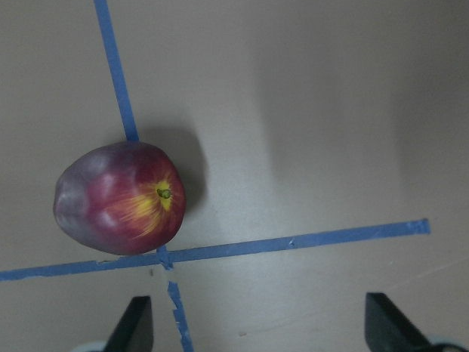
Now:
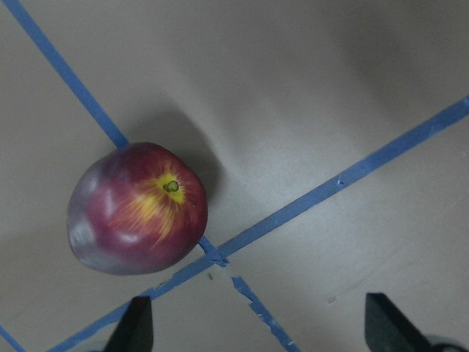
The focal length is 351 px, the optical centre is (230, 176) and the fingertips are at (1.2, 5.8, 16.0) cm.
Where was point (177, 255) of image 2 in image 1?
[144, 250]
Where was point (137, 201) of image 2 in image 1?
[137, 199]
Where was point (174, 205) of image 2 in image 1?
[162, 212]
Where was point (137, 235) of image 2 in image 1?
[125, 225]
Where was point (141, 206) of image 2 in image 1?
[138, 204]
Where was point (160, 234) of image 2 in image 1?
[143, 231]
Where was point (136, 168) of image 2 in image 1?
[144, 169]
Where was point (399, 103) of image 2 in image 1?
[361, 204]
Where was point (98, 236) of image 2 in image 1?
[89, 212]
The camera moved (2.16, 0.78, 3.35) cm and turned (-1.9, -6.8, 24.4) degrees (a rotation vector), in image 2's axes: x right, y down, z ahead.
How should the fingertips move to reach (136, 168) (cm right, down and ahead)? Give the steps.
Match in image 1: (144, 169)
Lens distortion: small
Corrected for the turn = (144, 169) rotated by (1.9, 6.8, -24.4) degrees = (188, 185)
Shift in x = 188 − 136 = 52 px
Pixels from centre = 188 − 230 = -42 px
Depth = (focal length × move right − pixels from centre × move ahead) / shift = (351 × 2.16 − (-42) × 3.35) / 52 = (758.16 − (-140.7)) / 52 = 898.86 / 52 = 17.3 cm
Right of the camera = (x − centre x) × depth / focal length = (136 − 230) × 17.3 / 351 = -4.6 cm
Down from the camera = (y − centre y) × depth / focal length = (168 − 176) × 17.3 / 351 = -0.4 cm
Offset = (right, down, depth) − fingertips = (-4.6, -0.4, 17.3) − (1.2, 5.8, 16.0) = (-5.8, -6.2, 1.3) cm
Between the fingers? no
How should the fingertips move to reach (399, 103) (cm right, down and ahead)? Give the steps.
Match in image 1: (361, 204)
Lens distortion: small
Corrected for the turn = (361, 204) rotated by (1.9, 6.8, -24.4) degrees = (407, 125)
Shift in y = 125 − 103 = 22 px
Pixels from centre = 125 − 176 = -51 px
Depth = (focal length × move down − pixels from centre × move ahead) / shift = (351 × 0.78 − (-51) × 3.35) / 22 = (273.78 − (-170.85)) / 22 = 444.63 / 22 = 20.2 cm
Right of the camera = (x − centre x) × depth / focal length = (399 − 230) × 20.2 / 351 = 9.7 cm
Down from the camera = (y − centre y) × depth / focal length = (103 − 176) × 20.2 / 351 = -4.2 cm
Offset = (right, down, depth) − fingertips = (9.7, -4.2, 20.2) − (1.2, 5.8, 16.0) = (8.5, -10.0, 4.2) cm
Between the fingers? no
